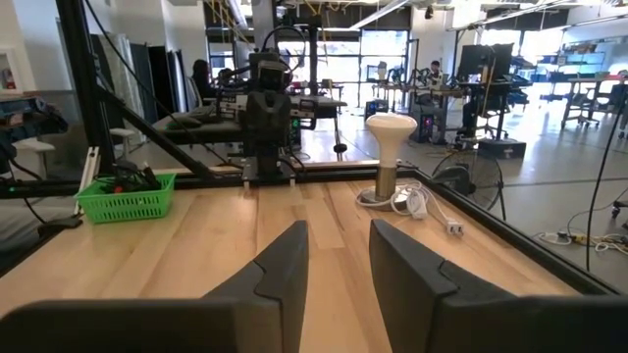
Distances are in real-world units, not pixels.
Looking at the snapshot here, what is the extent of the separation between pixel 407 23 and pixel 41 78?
484.5 centimetres

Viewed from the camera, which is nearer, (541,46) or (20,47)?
(20,47)

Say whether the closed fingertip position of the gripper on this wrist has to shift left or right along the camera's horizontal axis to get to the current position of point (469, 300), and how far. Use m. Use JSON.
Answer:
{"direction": "right", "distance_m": 0.018}

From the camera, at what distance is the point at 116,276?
0.419 m

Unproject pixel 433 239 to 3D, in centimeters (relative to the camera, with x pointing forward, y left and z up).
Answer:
(50.6, -19.4, -9.8)

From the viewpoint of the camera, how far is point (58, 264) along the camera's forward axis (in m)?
0.449

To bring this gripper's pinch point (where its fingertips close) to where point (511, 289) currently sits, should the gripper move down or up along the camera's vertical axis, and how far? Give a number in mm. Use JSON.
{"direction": "down", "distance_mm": 119}

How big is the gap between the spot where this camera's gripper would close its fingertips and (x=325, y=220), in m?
0.472

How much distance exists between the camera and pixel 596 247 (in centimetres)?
211.1

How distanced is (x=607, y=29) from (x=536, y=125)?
1463 mm

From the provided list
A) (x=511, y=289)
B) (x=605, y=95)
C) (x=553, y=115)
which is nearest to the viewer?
(x=511, y=289)

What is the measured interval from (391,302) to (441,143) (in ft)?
16.237

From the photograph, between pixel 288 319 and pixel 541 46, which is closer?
pixel 288 319

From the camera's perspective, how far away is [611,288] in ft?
1.209

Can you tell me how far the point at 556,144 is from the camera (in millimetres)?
4593

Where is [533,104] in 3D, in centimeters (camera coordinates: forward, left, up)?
(494.2, -348.5, 116.0)

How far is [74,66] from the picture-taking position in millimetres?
626

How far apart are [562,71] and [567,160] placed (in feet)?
5.149

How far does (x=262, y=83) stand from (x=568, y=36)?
229.63 inches

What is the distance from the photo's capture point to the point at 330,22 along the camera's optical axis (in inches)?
189.81

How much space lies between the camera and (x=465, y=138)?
4363 mm

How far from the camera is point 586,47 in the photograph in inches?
175.55

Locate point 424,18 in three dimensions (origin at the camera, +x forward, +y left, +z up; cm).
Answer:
(473.4, -169.5, 240.5)

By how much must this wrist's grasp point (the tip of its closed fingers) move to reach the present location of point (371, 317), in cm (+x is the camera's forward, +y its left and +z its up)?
(23.6, -5.5, -13.3)

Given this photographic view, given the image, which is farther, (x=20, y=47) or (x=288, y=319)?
(x=20, y=47)

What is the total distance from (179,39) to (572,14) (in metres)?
5.726

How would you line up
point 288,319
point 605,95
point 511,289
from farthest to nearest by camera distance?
point 605,95 > point 511,289 > point 288,319
